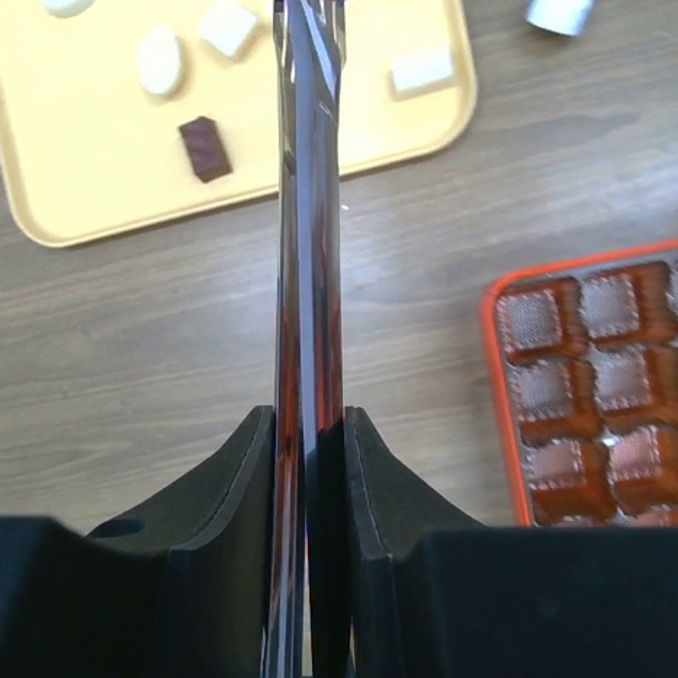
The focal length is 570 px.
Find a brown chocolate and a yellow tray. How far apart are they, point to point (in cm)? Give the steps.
Brown chocolate: pixel (203, 144), depth ≈ 34.5 cm
Yellow tray: pixel (93, 160), depth ≈ 37.6 cm
Difference in the image plane ≈ 8.1 cm
Depth difference = 37.6 − 34.5 = 3.1 cm
Total distance = √(difference in the image plane² + depth difference²) = √(8.1² + 3.1²) = 8.7 cm
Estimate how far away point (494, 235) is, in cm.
33.7
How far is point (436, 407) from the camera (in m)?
0.352
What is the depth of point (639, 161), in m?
0.320
